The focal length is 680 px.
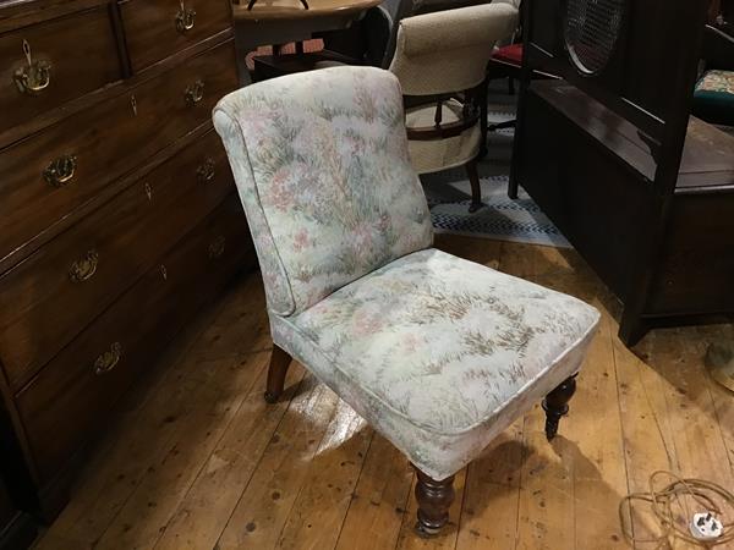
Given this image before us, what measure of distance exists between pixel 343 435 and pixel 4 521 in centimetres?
76

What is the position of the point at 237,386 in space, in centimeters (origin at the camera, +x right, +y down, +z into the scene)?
(-36, 31, 187)

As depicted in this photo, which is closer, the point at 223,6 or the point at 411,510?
the point at 411,510

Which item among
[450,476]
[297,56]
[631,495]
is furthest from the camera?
[297,56]

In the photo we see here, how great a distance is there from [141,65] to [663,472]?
1.52m

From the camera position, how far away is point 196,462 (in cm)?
163

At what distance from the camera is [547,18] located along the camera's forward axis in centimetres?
233

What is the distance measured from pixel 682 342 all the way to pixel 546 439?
2.04 ft

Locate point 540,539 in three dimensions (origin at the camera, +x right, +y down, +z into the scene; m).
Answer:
(0.37, 0.56, 1.44)

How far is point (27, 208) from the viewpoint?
125 cm

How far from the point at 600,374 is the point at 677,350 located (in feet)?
0.90

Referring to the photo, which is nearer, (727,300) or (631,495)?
(631,495)

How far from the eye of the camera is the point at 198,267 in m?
1.92

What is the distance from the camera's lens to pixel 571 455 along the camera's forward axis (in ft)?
5.39

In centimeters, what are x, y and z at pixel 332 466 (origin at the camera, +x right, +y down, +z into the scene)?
(-8, 46, 162)

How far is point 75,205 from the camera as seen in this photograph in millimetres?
1373

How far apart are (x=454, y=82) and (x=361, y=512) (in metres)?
1.51

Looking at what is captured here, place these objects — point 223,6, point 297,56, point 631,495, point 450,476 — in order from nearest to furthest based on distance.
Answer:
point 450,476
point 631,495
point 223,6
point 297,56

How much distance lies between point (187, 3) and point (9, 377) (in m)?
0.97

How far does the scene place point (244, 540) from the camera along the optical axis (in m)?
1.44

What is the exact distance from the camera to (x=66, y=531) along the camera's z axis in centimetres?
147

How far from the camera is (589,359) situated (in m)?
1.95

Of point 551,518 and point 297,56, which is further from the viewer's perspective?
point 297,56
